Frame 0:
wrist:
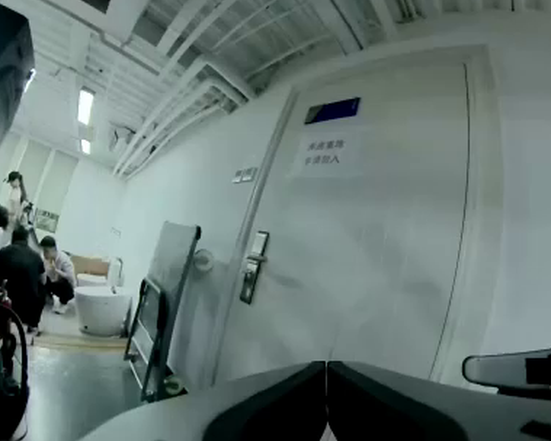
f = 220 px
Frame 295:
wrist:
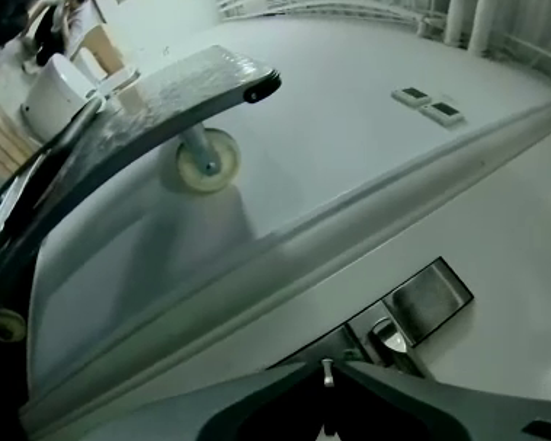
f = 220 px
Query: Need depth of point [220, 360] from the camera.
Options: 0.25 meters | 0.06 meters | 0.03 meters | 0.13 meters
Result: 0.25 meters
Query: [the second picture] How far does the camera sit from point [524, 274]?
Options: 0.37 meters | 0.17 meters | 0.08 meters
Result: 0.17 meters
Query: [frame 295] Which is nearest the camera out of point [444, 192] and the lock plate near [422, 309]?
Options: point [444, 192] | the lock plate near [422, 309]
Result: the lock plate near [422, 309]
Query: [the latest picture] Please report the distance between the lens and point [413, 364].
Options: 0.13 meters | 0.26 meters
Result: 0.13 meters
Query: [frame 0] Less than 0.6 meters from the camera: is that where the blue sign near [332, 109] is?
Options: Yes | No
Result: No
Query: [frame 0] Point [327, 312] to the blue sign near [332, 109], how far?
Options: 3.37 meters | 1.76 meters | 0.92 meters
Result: 0.92 meters
